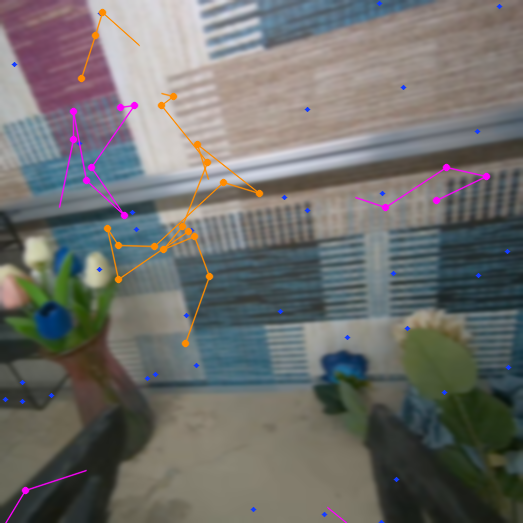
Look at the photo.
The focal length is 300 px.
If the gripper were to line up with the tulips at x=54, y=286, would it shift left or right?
I'd say left.

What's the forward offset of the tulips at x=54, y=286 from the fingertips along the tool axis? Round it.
27 cm along the approach axis.

